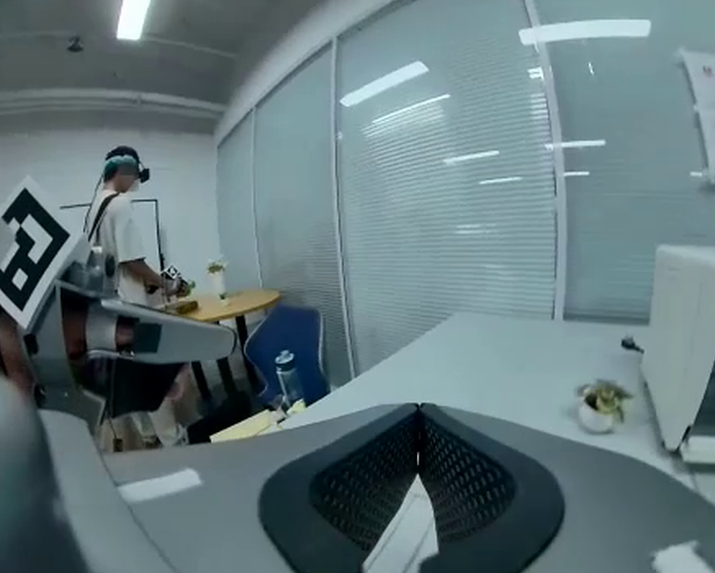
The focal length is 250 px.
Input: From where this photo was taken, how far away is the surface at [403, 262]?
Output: It's about 110.6 centimeters away.
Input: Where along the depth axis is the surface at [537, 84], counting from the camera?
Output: 55.7 centimeters from the camera.
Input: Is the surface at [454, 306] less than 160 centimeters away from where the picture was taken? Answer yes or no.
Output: yes
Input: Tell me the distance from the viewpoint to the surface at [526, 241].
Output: Roughly 71.3 centimeters.
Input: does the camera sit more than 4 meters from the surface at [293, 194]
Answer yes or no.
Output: no
